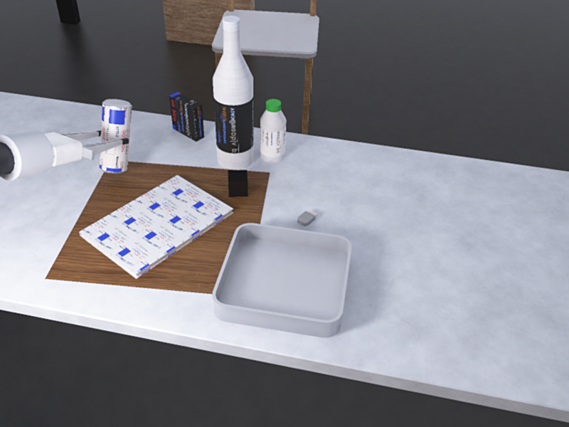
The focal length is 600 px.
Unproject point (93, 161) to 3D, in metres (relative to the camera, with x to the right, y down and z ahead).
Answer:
(-0.394, -0.108, 1.229)

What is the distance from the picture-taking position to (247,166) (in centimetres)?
122.6

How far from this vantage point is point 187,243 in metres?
1.045

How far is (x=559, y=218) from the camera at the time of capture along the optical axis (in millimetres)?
1128

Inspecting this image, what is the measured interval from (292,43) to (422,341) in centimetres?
186.1

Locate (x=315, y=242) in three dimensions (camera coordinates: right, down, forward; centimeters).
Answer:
(5.4, 5.0, 103.5)

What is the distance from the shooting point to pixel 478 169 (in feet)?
4.087

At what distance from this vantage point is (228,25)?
1048mm

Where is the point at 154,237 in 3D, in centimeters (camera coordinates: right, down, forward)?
(-22.7, 4.2, 104.1)

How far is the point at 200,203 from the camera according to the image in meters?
1.115

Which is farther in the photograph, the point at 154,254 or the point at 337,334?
the point at 154,254

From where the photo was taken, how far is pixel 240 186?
1.135 metres

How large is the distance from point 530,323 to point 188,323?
53.0cm

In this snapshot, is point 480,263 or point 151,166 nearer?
point 480,263

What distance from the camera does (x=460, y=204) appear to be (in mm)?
1153

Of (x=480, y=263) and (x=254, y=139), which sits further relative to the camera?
(x=254, y=139)

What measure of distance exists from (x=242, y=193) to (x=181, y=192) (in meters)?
0.117

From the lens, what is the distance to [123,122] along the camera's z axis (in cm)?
110.8

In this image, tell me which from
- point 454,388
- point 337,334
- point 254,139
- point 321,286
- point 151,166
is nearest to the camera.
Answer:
point 454,388

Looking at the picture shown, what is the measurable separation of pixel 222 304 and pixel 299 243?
0.208 m

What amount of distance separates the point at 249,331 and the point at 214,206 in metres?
0.295

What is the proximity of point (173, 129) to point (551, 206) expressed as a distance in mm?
803

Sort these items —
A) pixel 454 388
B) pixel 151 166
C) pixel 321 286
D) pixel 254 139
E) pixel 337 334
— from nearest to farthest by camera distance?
pixel 454 388 < pixel 337 334 < pixel 321 286 < pixel 151 166 < pixel 254 139
